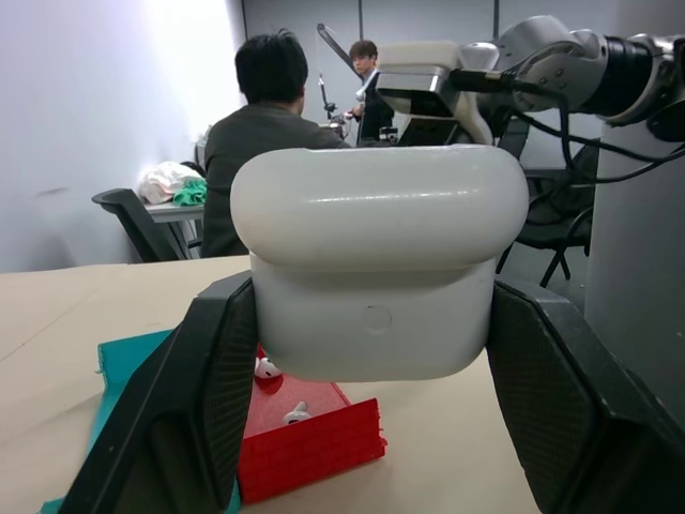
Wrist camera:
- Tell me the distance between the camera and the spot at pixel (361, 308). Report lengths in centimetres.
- 8.4cm
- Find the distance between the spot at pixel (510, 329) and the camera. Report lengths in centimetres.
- 8.4cm
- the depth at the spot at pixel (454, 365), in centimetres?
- 8.9cm
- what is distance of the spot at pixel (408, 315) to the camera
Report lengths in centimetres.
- 8.4cm
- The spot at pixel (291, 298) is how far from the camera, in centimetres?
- 8.7cm
